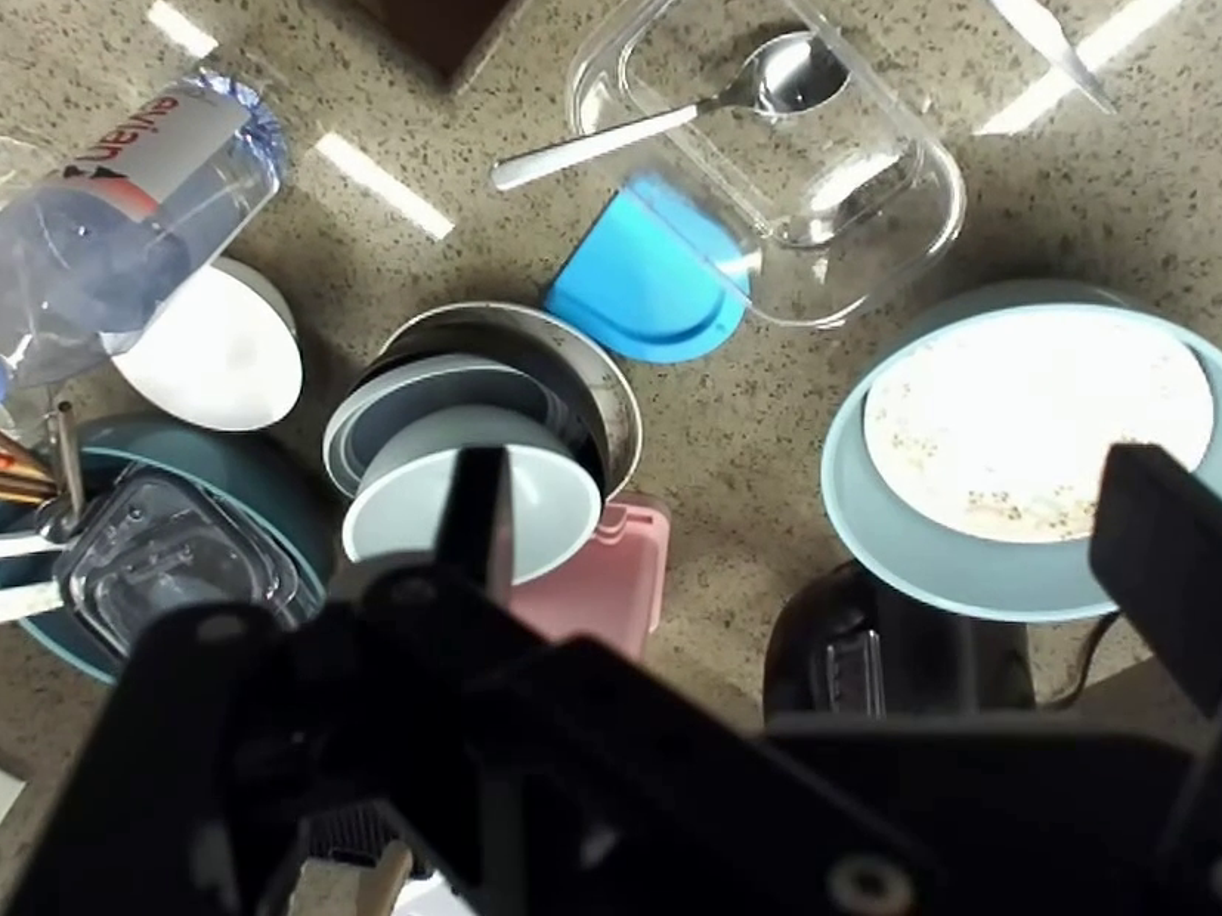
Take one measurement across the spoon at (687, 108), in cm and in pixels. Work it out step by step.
Real size ≈ 17.7 cm
Opposite edges: (493, 173), (836, 59)
Apparent size = √((836 - 493)² + (173 - 59)²) = 361 px
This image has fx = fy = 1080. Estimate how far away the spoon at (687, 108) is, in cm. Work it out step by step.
Depth = focal length · real size / apparent size = 1080 · 17.7 / 361 = 53.0 cm
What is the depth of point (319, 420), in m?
0.739
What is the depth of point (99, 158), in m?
0.511
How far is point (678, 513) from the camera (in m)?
0.752
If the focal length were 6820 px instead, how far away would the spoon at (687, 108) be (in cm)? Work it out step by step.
Depth = focal length · real size / apparent size = 6820 · 17.7 / 361 = 334.4 cm
